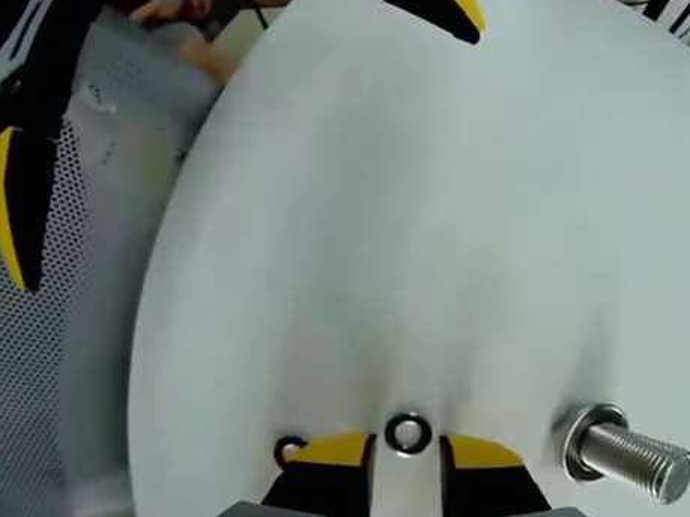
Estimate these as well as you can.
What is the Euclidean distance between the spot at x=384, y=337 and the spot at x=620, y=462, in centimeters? approx 10.4 cm
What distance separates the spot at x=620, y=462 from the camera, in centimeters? Somewhere near 5.7 cm.
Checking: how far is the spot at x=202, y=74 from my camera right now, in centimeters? It's roughly 17.3 cm from the lens.
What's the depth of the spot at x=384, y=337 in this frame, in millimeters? 125 mm.
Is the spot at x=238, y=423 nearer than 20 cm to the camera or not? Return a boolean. true
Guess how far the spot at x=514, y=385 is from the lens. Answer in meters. Roughly 0.110 m.
